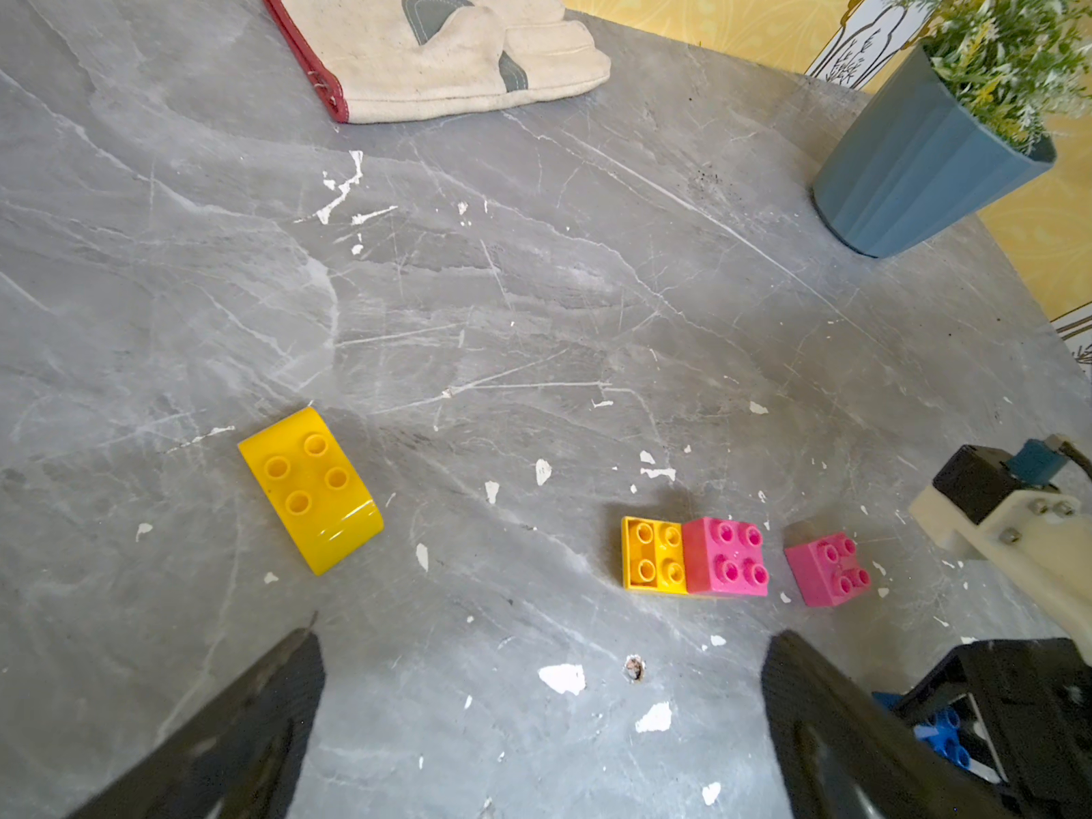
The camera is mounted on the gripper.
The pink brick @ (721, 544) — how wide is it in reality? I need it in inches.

1.4 inches

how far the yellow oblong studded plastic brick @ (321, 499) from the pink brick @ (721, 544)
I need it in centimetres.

17.8 centimetres

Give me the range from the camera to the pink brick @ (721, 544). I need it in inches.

8.5 inches

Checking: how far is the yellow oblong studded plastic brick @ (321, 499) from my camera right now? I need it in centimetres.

18.4 centimetres

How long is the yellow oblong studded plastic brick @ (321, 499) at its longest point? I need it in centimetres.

6.0 centimetres

